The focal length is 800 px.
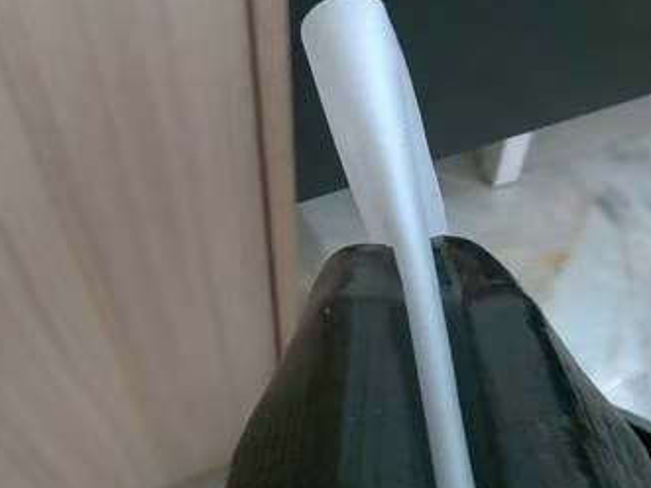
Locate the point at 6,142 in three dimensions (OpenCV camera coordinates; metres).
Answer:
(-0.142, -0.045, 0.351)

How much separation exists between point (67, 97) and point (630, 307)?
2.522 feet

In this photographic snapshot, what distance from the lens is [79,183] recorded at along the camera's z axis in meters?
0.387

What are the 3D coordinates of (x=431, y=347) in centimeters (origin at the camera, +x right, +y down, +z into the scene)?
(0.9, 0.9, 7.0)

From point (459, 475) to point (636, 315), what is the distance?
939 millimetres

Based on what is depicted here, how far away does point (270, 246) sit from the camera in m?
0.489

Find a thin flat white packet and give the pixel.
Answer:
(372, 113)

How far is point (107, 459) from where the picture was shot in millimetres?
626

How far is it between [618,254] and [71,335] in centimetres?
71.6

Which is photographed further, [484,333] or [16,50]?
[16,50]

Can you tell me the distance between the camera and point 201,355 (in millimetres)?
557

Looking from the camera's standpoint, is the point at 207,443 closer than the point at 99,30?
No

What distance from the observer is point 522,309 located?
0.072m

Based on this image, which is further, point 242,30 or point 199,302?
point 199,302

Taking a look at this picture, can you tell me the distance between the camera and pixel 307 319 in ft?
0.251

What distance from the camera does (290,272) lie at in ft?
1.694

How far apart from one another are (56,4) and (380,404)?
289 mm

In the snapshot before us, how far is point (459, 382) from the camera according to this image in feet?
0.221
